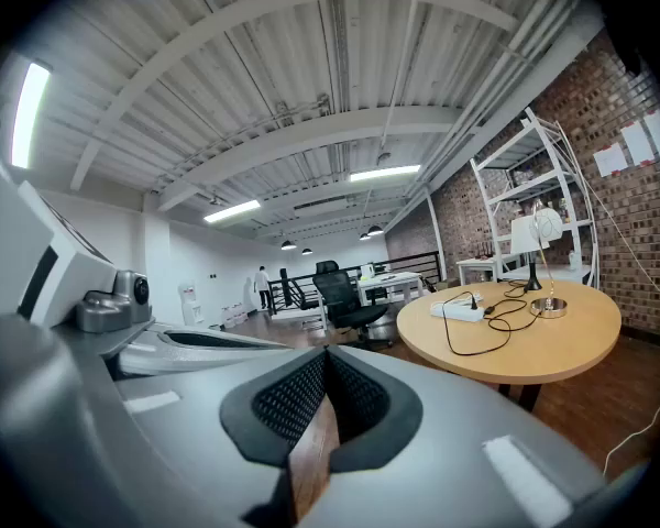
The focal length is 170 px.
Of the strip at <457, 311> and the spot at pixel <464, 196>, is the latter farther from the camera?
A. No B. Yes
B.
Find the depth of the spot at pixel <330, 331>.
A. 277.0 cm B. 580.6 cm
A.
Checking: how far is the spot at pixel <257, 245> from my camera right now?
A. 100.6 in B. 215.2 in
B.
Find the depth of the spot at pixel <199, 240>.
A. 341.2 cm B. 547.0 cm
A.
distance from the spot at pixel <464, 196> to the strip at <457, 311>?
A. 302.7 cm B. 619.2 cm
A.
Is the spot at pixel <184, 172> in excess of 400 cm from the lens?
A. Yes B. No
B.
